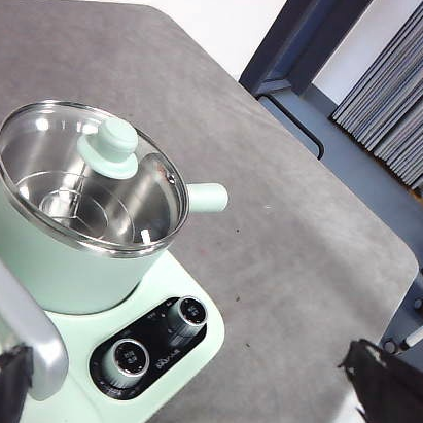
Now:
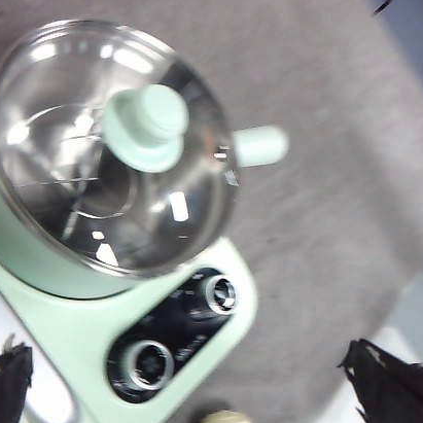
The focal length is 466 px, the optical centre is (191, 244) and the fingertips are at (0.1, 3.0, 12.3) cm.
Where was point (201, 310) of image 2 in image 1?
[174, 325]
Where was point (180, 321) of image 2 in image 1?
[156, 334]
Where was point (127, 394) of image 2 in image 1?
[110, 391]
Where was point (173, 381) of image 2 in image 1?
[154, 384]
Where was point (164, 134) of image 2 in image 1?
[122, 144]
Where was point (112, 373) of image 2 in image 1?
[96, 373]
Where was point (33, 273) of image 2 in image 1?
[36, 284]
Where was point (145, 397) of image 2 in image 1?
[128, 396]
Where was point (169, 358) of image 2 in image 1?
[147, 356]
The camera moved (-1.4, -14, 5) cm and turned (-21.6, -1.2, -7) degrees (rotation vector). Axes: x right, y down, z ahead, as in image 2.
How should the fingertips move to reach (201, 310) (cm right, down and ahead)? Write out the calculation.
Same point in image 1: (174, 325)
Lens distortion: small
Without the rotation = (174, 325) rotated by (21.6, 1.2, 7) degrees = (185, 145)
Parallax in y = 145 - 310 = -165 px
Pixels from centre = 145 - 244 = -99 px
Depth = (focal length · move down - pixels from centre · move ahead) / parallax = (466 · (-14) - (-99) · 5) / (-165) = (-6524 - (-495)) / (-165) = -6029 / (-165) = 36.5 cm
Right of the camera = (x - centre x) · depth / focal length = (201 - 191) · 36.5 / 466 = 0.8 cm
Down from the camera = (y - centre y) · depth / focal length = (310 - 244) · 36.5 / 466 = 5.2 cm
Offset = (right, down, depth) - fingertips = (0.8, 5.2, 36.5) - (0.1, 3.0, 12.3) = (0.7, 2.2, 24.2) cm
Would the fingertips close on that exact spot? no
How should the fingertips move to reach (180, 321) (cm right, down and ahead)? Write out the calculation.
Same point in image 1: (156, 334)
Lens distortion: small
Without the rotation = (156, 334) rotated by (21.6, 1.2, 7) degrees = (166, 152)
Parallax in y = 152 - 321 = -169 px
Pixels from centre = 152 - 244 = -92 px
Depth = (focal length · move down - pixels from centre · move ahead) / parallax = (466 · (-14) - (-92) · 5) / (-169) = (-6524 - (-460)) / (-169) = -6064 / (-169) = 35.9 cm
Right of the camera = (x - centre x) · depth / focal length = (180 - 191) · 35.9 / 466 = -0.8 cm
Down from the camera = (y - centre y) · depth / focal length = (321 - 244) · 35.9 / 466 = 5.9 cm
Offset = (right, down, depth) - fingertips = (-0.8, 5.9, 35.9) - (0.1, 3.0, 12.3) = (-0.9, 2.9, 23.6) cm
Would the fingertips close on that exact spot? no
